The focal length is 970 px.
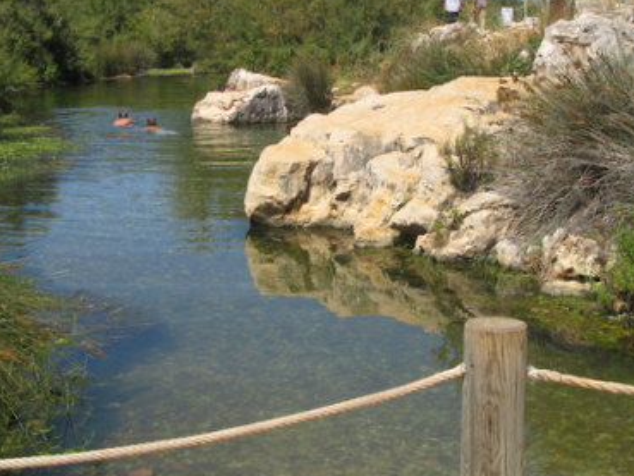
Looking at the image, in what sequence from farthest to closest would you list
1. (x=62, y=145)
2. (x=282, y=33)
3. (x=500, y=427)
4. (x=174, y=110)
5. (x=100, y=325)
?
(x=282, y=33), (x=174, y=110), (x=62, y=145), (x=100, y=325), (x=500, y=427)

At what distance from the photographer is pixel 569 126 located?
29.7 ft

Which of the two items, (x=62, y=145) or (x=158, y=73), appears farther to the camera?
(x=158, y=73)

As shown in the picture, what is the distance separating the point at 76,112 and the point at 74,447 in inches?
906

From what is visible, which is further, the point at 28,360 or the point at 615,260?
the point at 615,260

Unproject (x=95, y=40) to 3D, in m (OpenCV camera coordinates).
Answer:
(-10.66, -9.53, 48.09)

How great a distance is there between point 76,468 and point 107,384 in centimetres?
122

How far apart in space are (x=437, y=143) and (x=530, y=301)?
328cm

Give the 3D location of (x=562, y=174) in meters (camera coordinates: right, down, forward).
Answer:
(2.26, -0.59, 8.85)

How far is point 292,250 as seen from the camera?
10996mm

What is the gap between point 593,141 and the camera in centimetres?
878

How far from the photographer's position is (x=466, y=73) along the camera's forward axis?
53.3 ft

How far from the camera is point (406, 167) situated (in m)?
11.3

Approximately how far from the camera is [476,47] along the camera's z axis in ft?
55.5

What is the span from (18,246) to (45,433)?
5.22 metres

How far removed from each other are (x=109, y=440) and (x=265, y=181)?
261 inches

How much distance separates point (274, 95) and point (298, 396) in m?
18.6

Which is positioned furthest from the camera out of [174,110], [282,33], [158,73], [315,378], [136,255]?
[158,73]

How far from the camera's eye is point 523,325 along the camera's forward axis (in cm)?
295

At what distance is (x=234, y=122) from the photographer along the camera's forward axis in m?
24.0

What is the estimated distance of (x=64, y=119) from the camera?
25.5 meters

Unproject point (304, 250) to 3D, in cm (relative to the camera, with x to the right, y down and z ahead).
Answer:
(-13, 14, 1103)

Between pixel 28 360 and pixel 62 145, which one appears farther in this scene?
pixel 62 145
